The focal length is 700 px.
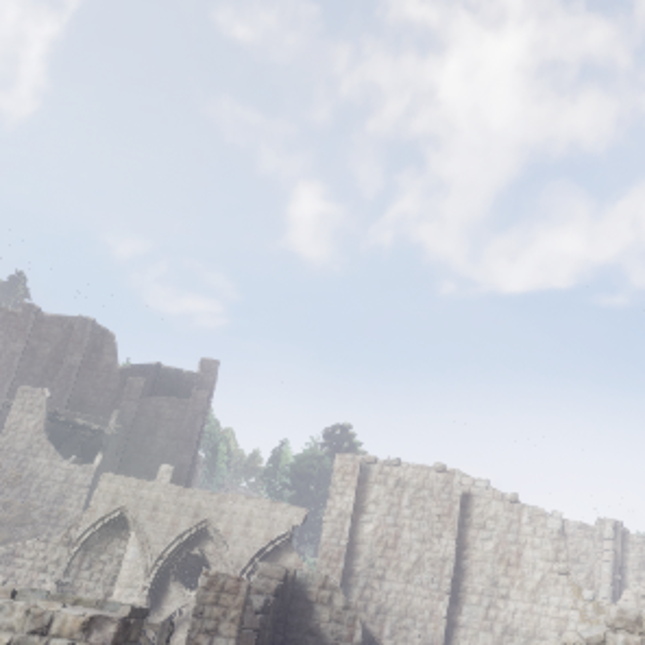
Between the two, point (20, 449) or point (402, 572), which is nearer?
point (402, 572)

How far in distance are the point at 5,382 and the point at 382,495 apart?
3436cm

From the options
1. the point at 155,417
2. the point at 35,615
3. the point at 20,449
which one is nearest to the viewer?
the point at 35,615

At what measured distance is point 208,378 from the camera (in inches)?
2468

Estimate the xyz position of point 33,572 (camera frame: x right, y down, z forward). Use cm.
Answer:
(-1292, 1144, 3389)

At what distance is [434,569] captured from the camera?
31.9 m

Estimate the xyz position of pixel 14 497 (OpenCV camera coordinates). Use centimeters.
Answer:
(-1808, 1053, 4432)

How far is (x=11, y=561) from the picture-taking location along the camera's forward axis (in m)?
33.9

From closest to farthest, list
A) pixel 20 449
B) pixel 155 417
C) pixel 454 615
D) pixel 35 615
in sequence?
pixel 35 615, pixel 454 615, pixel 20 449, pixel 155 417

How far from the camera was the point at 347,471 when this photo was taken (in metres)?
34.4

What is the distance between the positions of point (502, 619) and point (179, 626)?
14.7 m

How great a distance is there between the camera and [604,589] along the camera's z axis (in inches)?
1506

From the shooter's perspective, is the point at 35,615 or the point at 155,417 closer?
the point at 35,615

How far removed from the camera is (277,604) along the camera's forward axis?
22.7 metres

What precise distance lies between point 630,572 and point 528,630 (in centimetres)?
1200

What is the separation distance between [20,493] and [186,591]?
626 inches

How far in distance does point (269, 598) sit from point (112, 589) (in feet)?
50.9

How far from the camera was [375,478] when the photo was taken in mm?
34352

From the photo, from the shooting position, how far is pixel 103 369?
57.3 m

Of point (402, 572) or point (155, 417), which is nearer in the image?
point (402, 572)

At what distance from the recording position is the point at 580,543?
40.0m

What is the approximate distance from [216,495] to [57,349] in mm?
27718

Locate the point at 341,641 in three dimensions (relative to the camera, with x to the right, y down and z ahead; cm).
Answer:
(75, 1023, 2269)
